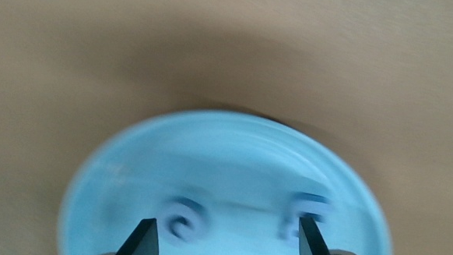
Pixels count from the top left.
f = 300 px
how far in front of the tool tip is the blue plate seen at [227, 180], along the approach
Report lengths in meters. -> 0.025 meters.
